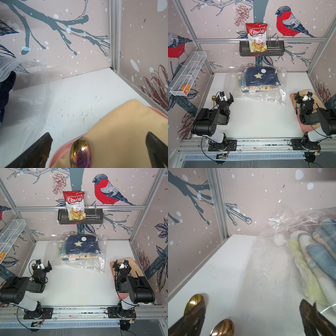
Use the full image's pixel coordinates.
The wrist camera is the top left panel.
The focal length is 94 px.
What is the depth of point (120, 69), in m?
0.533
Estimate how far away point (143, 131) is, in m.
0.201
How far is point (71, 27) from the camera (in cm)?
43.6
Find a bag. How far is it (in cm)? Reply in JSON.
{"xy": [35, 87], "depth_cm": 41.4}
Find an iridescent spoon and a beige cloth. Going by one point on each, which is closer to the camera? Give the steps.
Iridescent spoon: at (80, 152), depth ≈ 17.3 cm
Beige cloth: at (137, 131), depth ≈ 20.2 cm
Depths: 17.3 < 20.2
Answer: iridescent spoon
